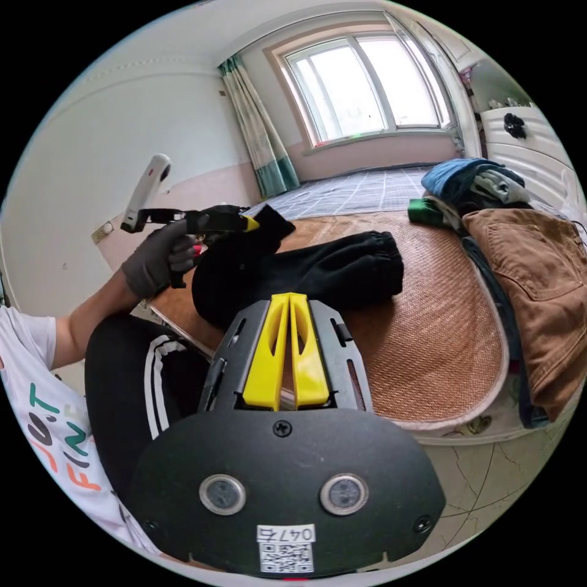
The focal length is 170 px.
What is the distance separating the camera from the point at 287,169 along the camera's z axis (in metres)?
1.784

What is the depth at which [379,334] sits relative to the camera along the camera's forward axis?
23.1 cm

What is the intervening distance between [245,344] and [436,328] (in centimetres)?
26.2

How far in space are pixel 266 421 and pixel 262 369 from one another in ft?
0.084

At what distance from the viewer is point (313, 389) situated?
6.2 cm

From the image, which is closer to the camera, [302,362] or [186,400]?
[302,362]

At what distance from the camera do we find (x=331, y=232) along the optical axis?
1.879ft

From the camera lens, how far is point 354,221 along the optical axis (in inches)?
23.21

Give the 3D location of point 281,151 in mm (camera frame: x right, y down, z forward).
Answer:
(-179, -1795, 1651)

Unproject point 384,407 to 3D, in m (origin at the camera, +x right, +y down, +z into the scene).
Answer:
(0.106, 0.130, 0.164)

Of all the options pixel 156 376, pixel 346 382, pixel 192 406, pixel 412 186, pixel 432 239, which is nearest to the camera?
pixel 346 382

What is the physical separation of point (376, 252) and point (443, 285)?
0.155 metres

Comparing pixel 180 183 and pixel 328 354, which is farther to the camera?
pixel 180 183

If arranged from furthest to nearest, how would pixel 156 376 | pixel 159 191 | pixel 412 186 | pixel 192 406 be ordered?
pixel 159 191
pixel 412 186
pixel 192 406
pixel 156 376

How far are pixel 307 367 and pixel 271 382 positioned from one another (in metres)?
0.017

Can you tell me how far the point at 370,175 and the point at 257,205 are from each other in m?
1.298

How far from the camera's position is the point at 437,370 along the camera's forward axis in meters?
0.162

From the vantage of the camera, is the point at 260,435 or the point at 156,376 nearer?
the point at 260,435

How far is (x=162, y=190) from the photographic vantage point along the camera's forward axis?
1085 mm

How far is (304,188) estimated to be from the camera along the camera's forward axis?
5.462 ft

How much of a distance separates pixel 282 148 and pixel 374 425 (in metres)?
2.456

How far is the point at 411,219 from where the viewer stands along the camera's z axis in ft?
1.431

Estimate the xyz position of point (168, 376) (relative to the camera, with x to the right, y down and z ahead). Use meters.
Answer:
(-0.240, 0.147, 0.249)
